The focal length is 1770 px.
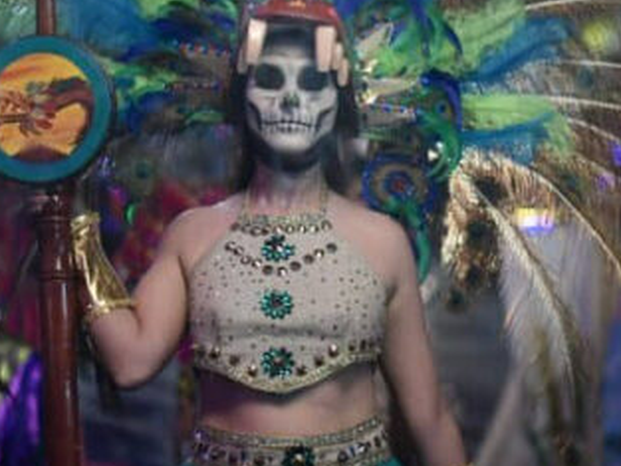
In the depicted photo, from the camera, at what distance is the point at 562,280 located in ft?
13.9

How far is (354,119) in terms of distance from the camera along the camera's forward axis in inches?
152

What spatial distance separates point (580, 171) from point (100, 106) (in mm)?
1245

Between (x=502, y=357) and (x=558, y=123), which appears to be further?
(x=502, y=357)

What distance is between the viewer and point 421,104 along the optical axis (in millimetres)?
4043

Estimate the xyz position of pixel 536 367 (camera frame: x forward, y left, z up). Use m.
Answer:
(6.88, -0.88, -0.52)

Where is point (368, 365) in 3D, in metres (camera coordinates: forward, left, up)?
(3.69, -0.12, -0.28)

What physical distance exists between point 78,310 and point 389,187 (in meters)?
0.83

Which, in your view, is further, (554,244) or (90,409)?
(90,409)

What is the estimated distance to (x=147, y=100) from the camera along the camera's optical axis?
13.1ft

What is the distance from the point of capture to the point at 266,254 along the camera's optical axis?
12.0 ft

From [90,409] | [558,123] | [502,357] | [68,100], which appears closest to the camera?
[68,100]

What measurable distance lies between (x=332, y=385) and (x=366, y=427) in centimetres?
12

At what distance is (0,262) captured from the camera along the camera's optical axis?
14.6 feet

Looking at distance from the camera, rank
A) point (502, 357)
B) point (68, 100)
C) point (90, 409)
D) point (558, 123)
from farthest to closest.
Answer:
1. point (502, 357)
2. point (90, 409)
3. point (558, 123)
4. point (68, 100)

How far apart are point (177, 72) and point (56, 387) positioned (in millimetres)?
862

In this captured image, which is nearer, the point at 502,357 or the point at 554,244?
the point at 554,244

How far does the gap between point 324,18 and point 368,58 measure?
387mm

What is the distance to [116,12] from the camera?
3996mm

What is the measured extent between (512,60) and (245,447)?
3.74ft

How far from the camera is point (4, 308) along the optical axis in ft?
12.8

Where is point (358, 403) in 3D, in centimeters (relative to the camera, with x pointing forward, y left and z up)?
(366, -10, -35)

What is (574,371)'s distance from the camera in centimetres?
404
